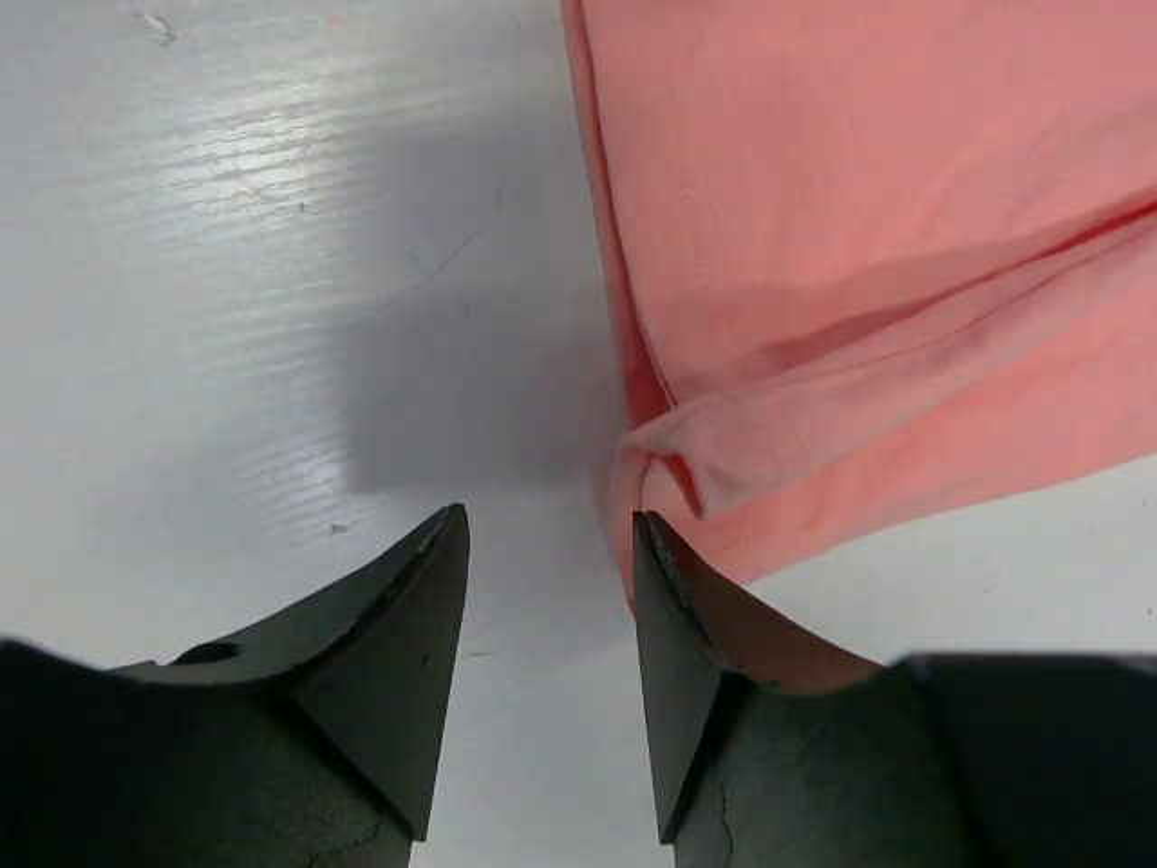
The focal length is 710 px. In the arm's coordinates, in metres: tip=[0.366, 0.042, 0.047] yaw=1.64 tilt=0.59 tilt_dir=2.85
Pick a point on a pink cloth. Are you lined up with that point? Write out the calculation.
Pink cloth: pixel (877, 212)
Where the gripper would land: (520, 457)
Error right in the picture ≈ 0.094 m
Error up in the picture ≈ 0.062 m
Picture right, in the arm's axes = (cos(yaw), sin(yaw)) = (cos(1.64), sin(1.64)) = (-0.069, 0.998)
Picture up, in the arm's axes = (-sin(yaw), cos(yaw)) = (-0.998, -0.069)
Move = error right × picture right + error up × picture up = 0.094 × (-0.069, 0.998) + 0.062 × (-0.998, -0.069) = (-0.068, 0.090) m
New position = tip + move = (0.366, 0.042) + (-0.068, 0.090) = (0.298, 0.132) m
Distance to move = √((-0.068)² + 0.090²) = 0.113 m
Lined up (within 0.02 m)? 0.113 ≥ 0.02, so no
